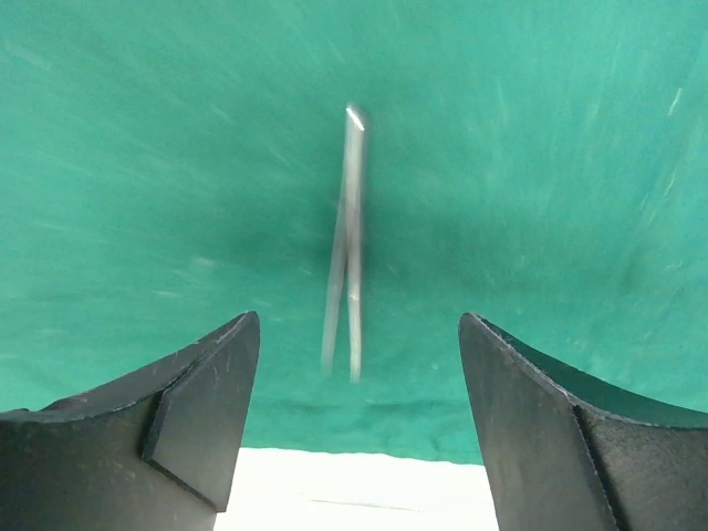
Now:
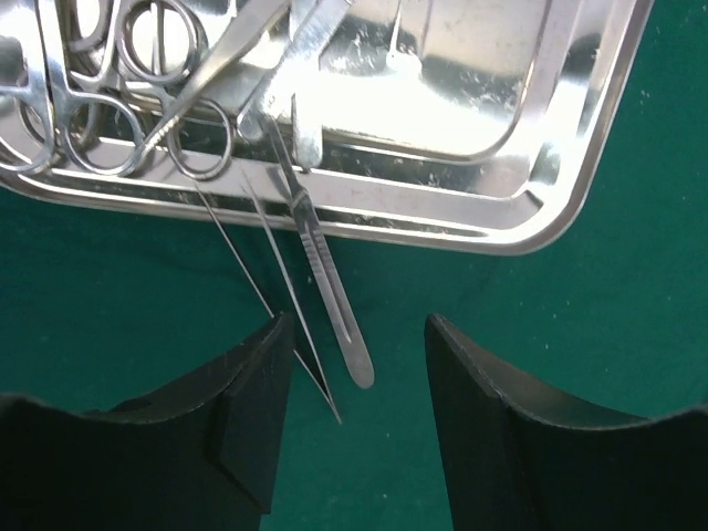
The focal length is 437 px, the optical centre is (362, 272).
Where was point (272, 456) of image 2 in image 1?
on the gripper
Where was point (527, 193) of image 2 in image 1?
out of view
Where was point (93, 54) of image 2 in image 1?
out of view
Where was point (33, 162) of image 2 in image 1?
out of view
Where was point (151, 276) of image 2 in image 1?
out of view
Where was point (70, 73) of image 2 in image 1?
out of view
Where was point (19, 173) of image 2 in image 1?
out of view
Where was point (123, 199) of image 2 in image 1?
out of view
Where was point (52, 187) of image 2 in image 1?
out of view
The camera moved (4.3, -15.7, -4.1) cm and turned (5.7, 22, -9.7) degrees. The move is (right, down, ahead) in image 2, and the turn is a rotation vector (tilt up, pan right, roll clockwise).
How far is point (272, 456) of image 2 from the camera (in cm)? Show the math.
Same point in image 1: it moves with the camera, so can't triangulate
Depth by eye ≈ 11.5 cm
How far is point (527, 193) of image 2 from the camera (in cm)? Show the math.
Same point in image 1: out of view, so can't triangulate
Depth by eye ≈ 19.7 cm
